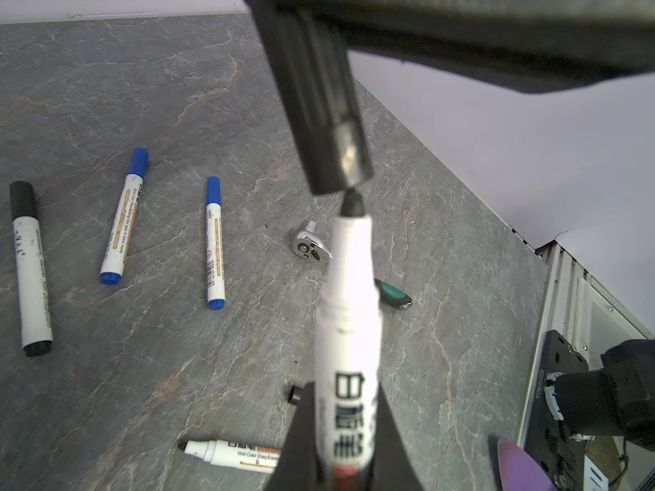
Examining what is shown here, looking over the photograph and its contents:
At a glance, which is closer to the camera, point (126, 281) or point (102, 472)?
point (102, 472)

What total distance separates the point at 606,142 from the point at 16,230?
738mm

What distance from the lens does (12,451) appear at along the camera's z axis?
0.176m

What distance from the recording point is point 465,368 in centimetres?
32.3

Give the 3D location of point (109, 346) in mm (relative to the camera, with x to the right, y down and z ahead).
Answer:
(-164, 71, 215)

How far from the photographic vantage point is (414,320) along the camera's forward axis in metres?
0.328

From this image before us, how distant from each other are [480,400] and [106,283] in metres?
0.386

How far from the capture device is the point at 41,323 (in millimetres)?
198

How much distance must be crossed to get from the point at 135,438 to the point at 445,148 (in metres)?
0.619

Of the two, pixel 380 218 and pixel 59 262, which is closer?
pixel 59 262

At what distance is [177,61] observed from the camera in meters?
0.383

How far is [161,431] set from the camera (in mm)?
204

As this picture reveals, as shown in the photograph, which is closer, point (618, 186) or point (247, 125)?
point (247, 125)

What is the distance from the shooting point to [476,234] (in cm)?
45.5

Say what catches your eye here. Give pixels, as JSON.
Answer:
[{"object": "uncapped white pen", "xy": [348, 306]}, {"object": "black pen cap", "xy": [329, 127]}, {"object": "loose black cap", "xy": [294, 393]}]

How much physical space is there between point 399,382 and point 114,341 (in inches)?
10.07

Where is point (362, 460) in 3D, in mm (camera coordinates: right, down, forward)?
(7, 42, 58)

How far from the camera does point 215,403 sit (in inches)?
8.77
